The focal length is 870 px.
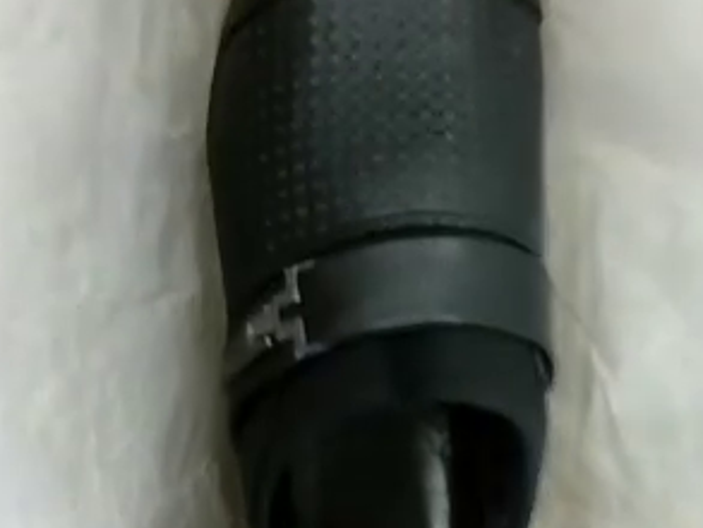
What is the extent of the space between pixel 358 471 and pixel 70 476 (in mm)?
67

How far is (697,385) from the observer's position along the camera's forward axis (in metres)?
0.209

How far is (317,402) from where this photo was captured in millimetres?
191

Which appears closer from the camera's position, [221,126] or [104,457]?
[104,457]

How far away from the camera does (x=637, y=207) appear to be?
22.2 centimetres

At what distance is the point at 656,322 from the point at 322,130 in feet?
0.320

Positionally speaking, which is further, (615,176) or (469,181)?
(615,176)

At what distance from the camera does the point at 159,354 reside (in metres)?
0.210

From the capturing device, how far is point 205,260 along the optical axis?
0.240 m

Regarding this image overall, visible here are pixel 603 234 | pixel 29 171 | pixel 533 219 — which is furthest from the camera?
pixel 603 234

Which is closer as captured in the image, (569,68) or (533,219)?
(533,219)

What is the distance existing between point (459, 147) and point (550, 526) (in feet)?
0.391

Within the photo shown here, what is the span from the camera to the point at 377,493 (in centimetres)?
20.3

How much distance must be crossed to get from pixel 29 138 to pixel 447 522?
132 millimetres

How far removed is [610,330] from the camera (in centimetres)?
22.9

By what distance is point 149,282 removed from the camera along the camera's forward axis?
0.686ft

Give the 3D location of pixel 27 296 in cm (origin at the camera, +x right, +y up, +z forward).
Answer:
(-6.3, -0.5, 16.3)

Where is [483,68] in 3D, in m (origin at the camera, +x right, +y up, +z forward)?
(0.033, 0.049, 0.214)

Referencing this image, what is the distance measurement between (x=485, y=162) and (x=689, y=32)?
0.209ft

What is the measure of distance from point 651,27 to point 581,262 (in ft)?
0.221

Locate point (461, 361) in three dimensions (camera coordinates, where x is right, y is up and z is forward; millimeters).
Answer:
(24, -21, 187)

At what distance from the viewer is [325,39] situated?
8.37 inches

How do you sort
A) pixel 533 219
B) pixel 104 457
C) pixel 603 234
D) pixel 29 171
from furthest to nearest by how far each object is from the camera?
pixel 603 234 → pixel 533 219 → pixel 104 457 → pixel 29 171
